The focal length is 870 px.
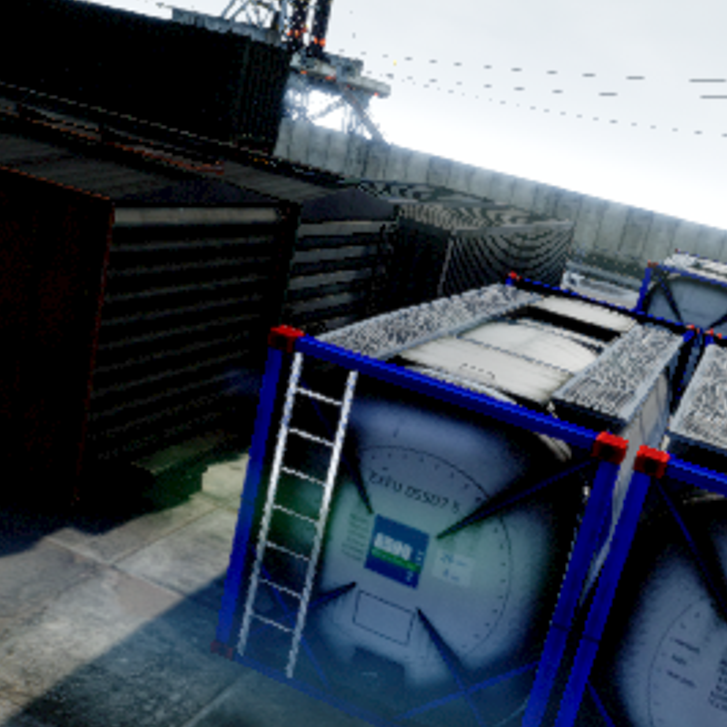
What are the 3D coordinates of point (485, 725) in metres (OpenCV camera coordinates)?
(1.01, 2.93, 6.96)

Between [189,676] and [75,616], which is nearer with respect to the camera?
[189,676]

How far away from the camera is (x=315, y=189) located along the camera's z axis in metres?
12.4

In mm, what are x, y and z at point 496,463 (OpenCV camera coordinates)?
(1054, 777, 6694)

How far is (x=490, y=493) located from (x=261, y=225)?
550 centimetres

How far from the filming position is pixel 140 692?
732 centimetres

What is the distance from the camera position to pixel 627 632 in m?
6.46

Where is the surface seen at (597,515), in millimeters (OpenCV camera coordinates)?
(1734, 1115, 6247)

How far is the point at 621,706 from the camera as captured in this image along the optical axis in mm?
6564

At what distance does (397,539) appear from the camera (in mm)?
7005

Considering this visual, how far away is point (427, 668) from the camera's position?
23.6 feet

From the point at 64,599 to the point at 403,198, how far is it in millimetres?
16708

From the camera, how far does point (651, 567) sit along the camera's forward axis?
249 inches

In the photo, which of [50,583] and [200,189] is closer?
[50,583]

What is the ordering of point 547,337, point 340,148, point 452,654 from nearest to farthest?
point 452,654, point 547,337, point 340,148

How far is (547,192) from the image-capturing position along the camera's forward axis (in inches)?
1748

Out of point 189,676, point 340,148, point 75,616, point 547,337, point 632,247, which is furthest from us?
point 340,148

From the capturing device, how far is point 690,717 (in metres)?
6.21

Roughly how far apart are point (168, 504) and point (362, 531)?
409cm

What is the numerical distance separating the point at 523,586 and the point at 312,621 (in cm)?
198

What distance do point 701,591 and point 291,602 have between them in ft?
11.4

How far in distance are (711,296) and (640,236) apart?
940 inches
